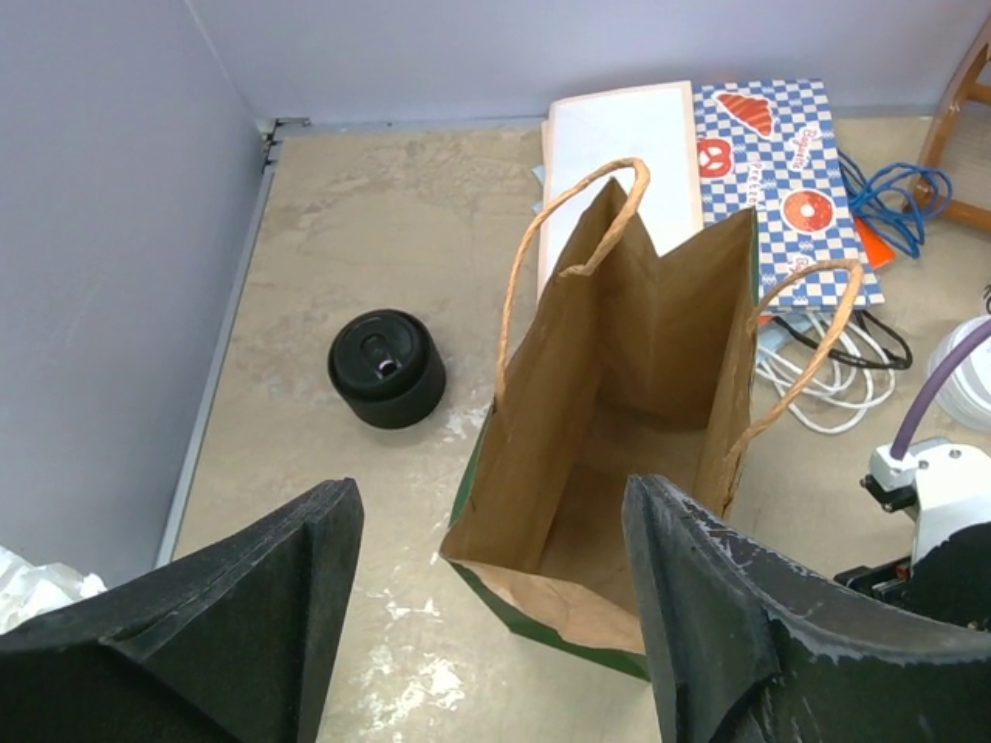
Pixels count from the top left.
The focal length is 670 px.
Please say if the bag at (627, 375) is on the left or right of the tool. right
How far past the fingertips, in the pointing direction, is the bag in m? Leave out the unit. 0.240
